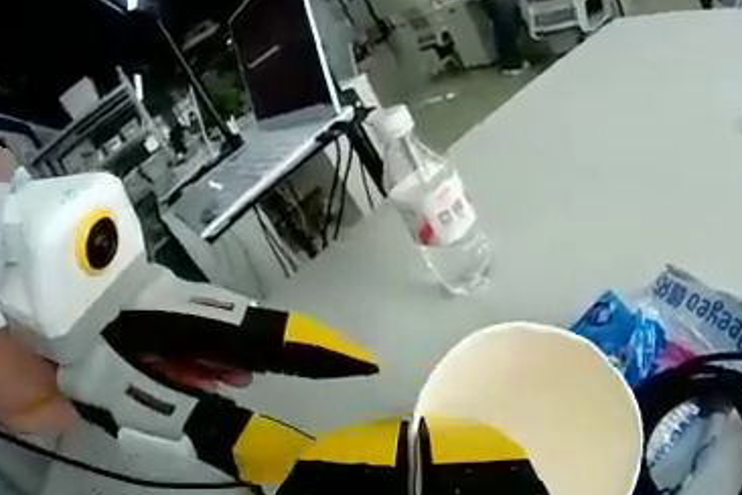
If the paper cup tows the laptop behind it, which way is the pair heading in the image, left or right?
Right
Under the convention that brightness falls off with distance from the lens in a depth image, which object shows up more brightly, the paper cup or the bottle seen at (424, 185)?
The paper cup
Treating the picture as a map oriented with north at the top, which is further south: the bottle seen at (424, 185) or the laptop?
The bottle
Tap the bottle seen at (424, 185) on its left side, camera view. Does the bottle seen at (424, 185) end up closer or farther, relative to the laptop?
Farther
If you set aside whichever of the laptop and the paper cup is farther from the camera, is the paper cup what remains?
Yes
